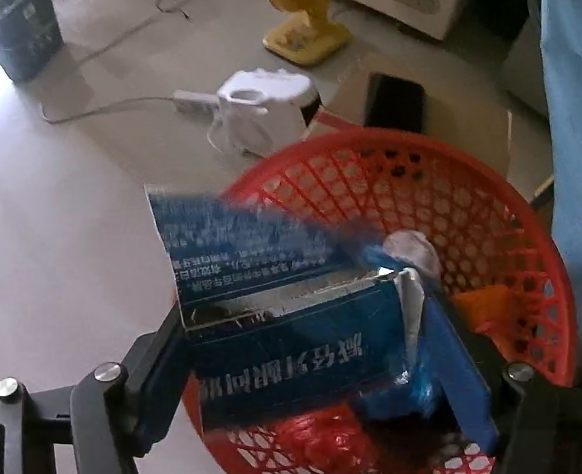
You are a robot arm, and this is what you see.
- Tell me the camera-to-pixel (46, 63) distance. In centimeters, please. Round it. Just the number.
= 100
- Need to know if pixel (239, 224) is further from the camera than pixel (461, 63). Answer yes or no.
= No
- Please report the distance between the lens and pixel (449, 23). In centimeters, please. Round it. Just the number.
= 94
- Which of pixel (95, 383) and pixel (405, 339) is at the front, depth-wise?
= pixel (95, 383)
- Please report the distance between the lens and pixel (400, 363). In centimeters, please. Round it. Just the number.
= 11
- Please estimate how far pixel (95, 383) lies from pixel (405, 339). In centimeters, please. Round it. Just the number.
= 9
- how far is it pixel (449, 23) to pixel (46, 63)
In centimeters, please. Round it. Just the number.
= 138
